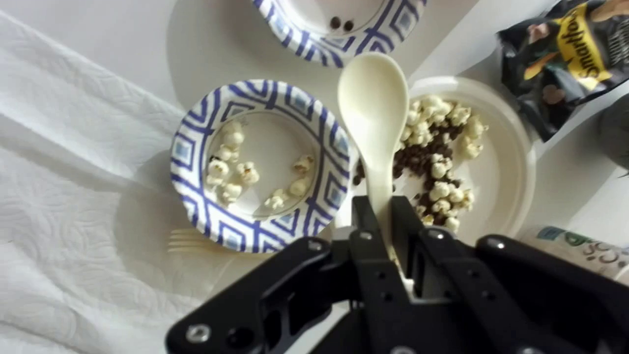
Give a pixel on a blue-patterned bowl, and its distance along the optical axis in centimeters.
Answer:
(188, 147), 29.5 centimeters

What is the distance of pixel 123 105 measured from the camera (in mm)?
303

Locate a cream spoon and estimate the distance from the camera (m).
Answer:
[374, 97], 0.182 m

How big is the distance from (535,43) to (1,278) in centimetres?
51.0

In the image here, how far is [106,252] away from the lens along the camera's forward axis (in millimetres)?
329

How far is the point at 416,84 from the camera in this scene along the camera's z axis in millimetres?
322

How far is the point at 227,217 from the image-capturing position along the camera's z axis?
13.00 inches

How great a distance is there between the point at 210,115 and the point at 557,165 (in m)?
0.371

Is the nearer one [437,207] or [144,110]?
[144,110]

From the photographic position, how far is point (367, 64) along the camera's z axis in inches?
7.18

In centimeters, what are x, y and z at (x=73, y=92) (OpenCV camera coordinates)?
(-19.8, -7.1, 29.3)

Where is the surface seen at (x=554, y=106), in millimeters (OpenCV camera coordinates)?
(227, -70, 346)

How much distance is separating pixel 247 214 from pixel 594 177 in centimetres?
39.3

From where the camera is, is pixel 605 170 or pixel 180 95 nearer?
pixel 180 95

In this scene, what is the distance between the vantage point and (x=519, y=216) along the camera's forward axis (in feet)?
1.273

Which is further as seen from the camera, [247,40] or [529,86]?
[529,86]

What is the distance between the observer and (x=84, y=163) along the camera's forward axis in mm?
307

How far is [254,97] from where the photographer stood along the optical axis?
0.289 m

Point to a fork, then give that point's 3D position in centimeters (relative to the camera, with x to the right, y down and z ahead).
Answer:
(194, 241), at (-11.6, 5.8, 34.3)

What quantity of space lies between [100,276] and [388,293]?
0.332m
